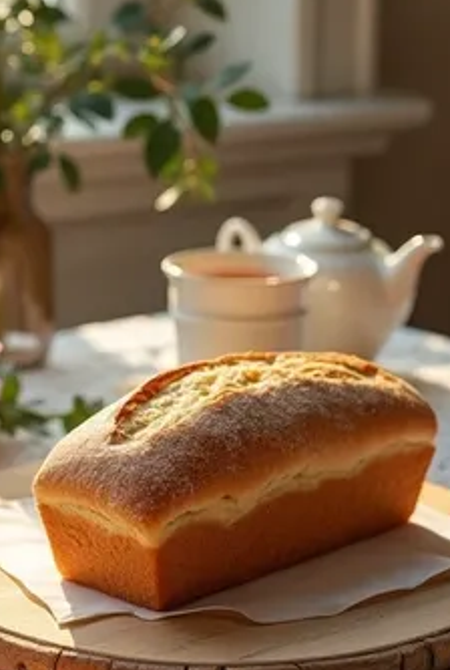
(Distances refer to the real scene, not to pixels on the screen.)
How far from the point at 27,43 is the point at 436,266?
3.77ft

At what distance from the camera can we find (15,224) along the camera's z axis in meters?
1.81

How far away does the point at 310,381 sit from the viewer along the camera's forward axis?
4.28 feet

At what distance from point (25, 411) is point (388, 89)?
127cm

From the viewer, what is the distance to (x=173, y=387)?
1.31 metres

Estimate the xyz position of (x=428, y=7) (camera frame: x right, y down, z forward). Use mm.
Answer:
(280, -449, 2775)

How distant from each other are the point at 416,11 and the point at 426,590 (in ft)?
5.38

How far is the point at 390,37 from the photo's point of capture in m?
2.75

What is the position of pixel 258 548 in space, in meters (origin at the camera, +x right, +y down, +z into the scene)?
(0.02, 0.13, 1.24)

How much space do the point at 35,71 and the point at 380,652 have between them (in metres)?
0.83

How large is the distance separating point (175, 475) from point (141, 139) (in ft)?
4.11

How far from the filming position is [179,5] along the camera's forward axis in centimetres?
272

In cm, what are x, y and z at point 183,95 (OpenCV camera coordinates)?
(-4, -23, 191)

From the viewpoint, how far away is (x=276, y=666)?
1.12 metres

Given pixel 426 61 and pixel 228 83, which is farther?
pixel 426 61

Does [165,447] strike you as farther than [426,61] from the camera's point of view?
No

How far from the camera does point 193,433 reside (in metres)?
1.21

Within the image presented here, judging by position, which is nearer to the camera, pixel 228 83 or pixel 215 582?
pixel 215 582

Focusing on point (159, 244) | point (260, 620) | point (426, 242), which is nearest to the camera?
point (260, 620)

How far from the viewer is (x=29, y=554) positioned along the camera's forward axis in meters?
1.27

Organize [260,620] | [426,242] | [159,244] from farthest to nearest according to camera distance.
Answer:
[159,244] → [426,242] → [260,620]

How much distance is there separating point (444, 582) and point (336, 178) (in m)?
1.43

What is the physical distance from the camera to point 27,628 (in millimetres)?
1160
